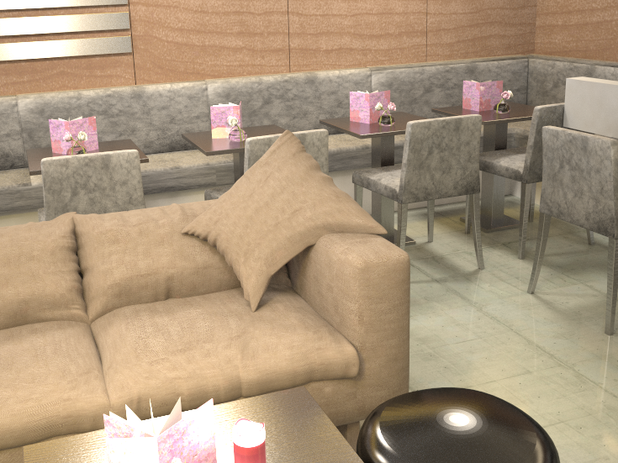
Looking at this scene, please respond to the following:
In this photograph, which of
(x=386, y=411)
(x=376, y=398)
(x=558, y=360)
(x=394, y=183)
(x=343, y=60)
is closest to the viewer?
(x=386, y=411)

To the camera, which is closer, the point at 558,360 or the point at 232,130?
the point at 558,360

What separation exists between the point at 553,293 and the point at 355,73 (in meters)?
1.90

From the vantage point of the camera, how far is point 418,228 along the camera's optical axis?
14.0 feet

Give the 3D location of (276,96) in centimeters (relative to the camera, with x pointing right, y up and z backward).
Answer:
(-20, 81, -441)

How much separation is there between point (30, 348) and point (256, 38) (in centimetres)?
285

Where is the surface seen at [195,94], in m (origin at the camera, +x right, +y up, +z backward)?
(-0.66, 0.79, -4.22)

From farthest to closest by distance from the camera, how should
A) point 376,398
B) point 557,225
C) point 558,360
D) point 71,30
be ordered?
point 557,225, point 71,30, point 558,360, point 376,398

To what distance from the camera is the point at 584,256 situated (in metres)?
3.80

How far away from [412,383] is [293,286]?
22.0 inches

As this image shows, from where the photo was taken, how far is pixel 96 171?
2.84 metres

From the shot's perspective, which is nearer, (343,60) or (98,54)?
(98,54)

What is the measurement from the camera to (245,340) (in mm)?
2093

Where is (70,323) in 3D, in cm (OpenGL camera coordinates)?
(-73, -28, -224)

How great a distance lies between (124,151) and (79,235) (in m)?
0.61

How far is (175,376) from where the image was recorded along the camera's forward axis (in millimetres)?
1947

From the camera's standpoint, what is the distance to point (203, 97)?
424cm

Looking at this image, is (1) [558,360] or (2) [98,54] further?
(2) [98,54]

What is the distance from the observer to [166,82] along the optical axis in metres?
4.21

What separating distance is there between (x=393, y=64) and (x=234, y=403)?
3.50 metres

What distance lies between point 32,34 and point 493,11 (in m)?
2.98

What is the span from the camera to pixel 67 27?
157 inches

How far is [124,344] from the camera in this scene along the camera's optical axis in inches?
81.8
